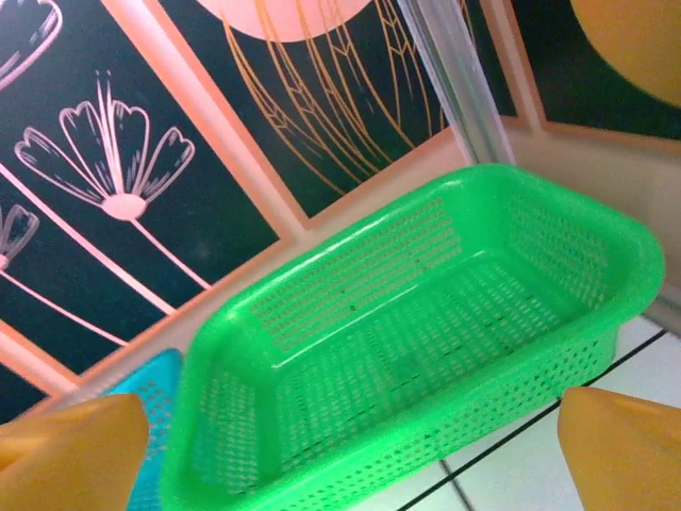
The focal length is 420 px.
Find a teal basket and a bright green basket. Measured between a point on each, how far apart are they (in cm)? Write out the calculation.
Teal basket: at (152, 382), depth ≈ 46.1 cm
Bright green basket: at (450, 314), depth ≈ 42.5 cm
Offset across the image ≈ 32.8 cm
Depth offset = 46.1 - 42.5 = 3.6 cm
Distance = √(offset across the image² + depth offset²) = √(32.8² + 3.6²) = 33.0 cm
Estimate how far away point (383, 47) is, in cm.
45.9
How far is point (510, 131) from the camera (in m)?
0.47
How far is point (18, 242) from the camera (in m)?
0.44
